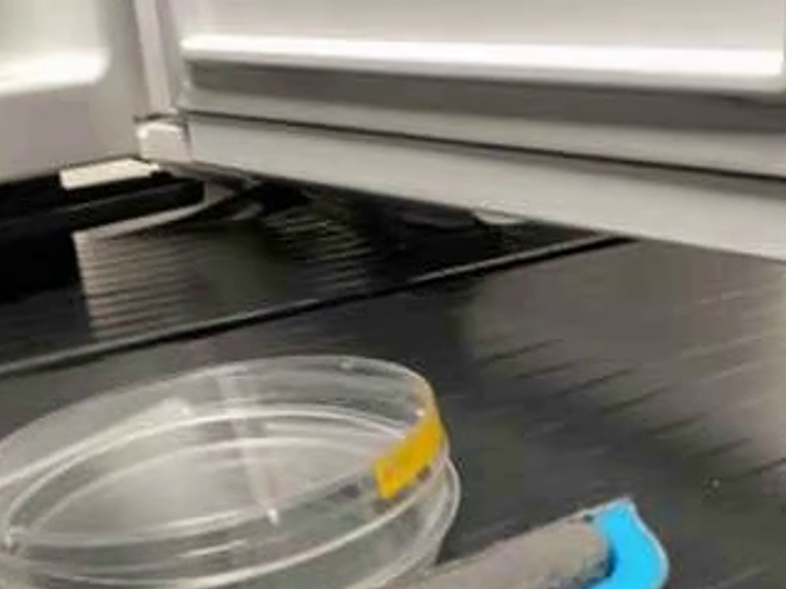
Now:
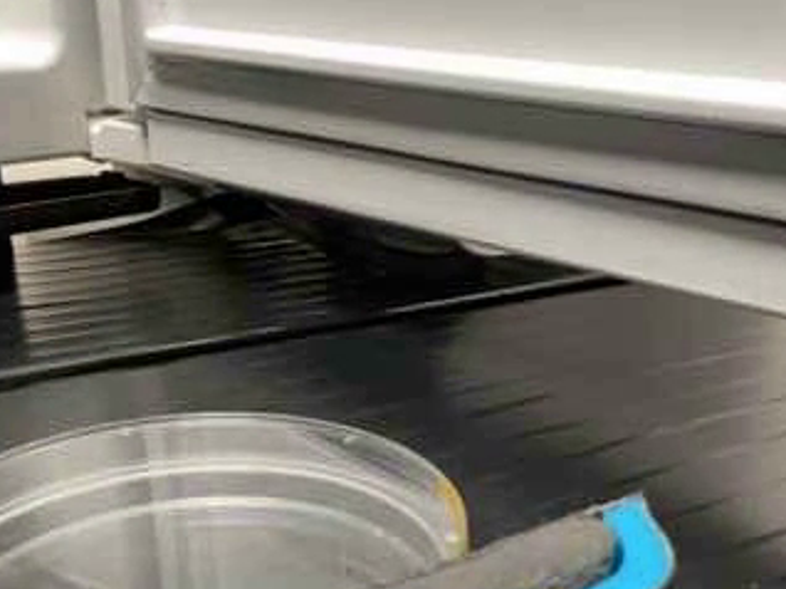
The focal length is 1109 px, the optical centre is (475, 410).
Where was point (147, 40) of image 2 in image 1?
[183, 50]
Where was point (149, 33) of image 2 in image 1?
[185, 43]
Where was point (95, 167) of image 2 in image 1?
[144, 167]
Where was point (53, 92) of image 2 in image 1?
[103, 102]
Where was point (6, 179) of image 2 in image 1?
[67, 183]
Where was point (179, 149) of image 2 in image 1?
[217, 146]
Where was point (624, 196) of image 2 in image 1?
[600, 160]
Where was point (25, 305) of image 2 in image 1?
[89, 294]
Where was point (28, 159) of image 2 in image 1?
[85, 164]
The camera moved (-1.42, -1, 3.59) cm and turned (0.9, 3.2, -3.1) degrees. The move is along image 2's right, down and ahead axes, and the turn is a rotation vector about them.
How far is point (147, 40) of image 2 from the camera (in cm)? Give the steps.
Match in image 1: (183, 50)
Lens distortion: small
Corrected for the turn = (183, 50) rotated by (-0.9, -3.2, 3.1) degrees = (137, 47)
Disparity in x = 137 − 147 = -10 px
Pixels from centre = 137 − 475 = -338 px
Depth = (focal length × move right − pixels from centre × move ahead) / disparity = (1109 × (-1.42) − (-338) × 3.59) / (-10) = (-1574.78 − (-1213.42)) / (-10) = -361.36 / (-10) = 36.1 cm
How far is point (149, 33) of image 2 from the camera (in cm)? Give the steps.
Match in image 1: (185, 43)
Lens distortion: small
Corrected for the turn = (185, 43) rotated by (-0.9, -3.2, 3.1) degrees = (140, 40)
Disparity in x = 140 − 149 = -9 px, too small to triangulate
Depth by eye ≈ 36.3 cm
